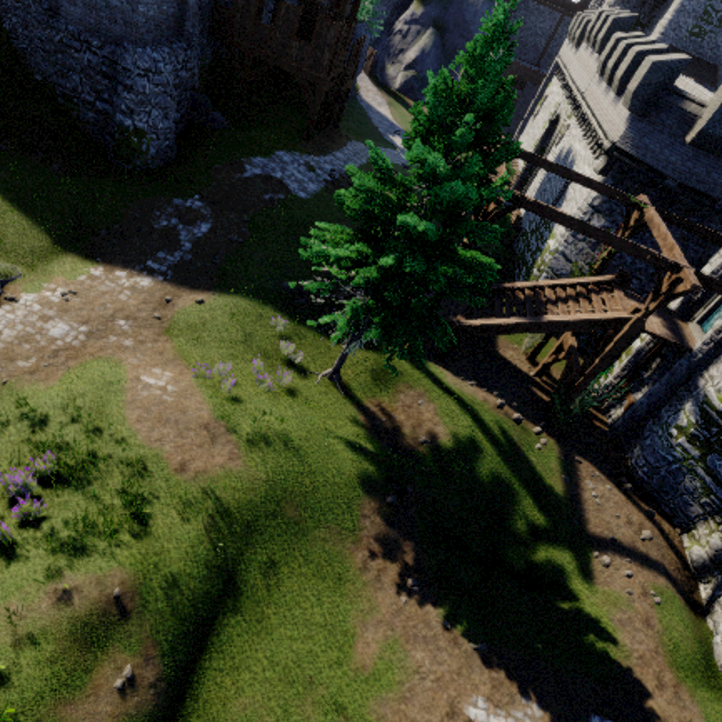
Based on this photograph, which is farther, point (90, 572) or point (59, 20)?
point (59, 20)

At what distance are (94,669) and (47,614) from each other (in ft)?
4.55

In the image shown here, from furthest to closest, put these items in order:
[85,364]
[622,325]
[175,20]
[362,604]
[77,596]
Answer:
1. [175,20]
2. [622,325]
3. [85,364]
4. [362,604]
5. [77,596]

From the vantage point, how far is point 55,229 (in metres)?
20.0

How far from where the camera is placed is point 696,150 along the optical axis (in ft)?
79.0

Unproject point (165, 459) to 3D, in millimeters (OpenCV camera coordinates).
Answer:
(-5176, 2631, 13350)

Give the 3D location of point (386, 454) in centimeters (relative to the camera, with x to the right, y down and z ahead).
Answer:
(71, 303, 1676)

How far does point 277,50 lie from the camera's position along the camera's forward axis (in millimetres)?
27245

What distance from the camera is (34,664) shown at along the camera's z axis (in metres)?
8.45

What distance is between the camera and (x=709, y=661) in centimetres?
1563

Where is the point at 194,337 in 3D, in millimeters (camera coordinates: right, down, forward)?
(-5910, -731, 18340)

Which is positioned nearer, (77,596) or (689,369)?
(77,596)

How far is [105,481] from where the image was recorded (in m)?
12.3

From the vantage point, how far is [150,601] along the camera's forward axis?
1032 centimetres

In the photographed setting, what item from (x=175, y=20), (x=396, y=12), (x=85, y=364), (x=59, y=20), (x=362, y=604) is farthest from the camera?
(x=396, y=12)

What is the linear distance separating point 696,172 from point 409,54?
43.8 meters

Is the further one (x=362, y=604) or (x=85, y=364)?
(x=85, y=364)

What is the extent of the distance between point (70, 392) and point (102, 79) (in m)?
14.8

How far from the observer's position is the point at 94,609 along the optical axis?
31.3 ft

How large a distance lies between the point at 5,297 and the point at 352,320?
38.6ft

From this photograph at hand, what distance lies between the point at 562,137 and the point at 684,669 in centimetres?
3338

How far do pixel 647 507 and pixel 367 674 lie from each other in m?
12.9

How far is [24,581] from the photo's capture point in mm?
9587
